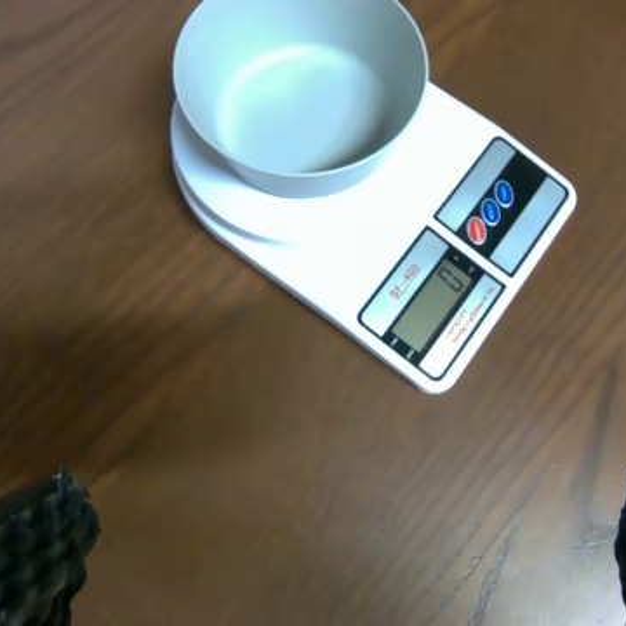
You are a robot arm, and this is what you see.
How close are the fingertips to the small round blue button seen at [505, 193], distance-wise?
265 mm
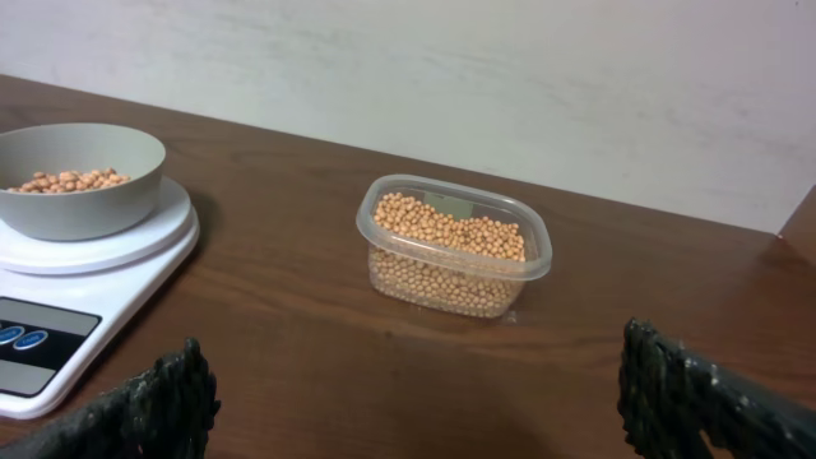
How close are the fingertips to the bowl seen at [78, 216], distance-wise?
285 mm
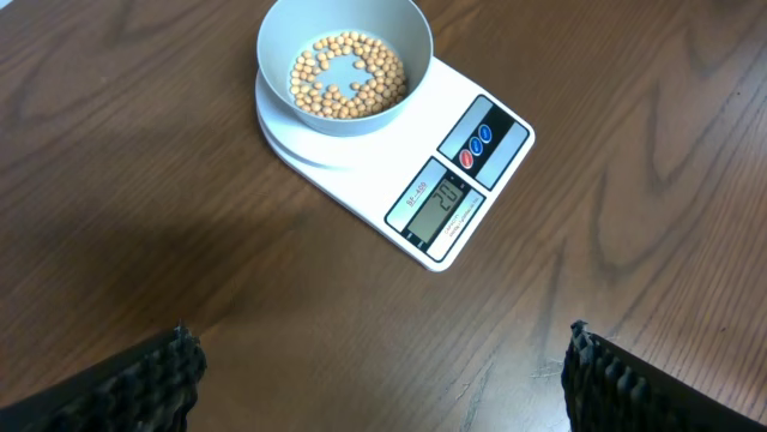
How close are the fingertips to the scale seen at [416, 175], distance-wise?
224 mm
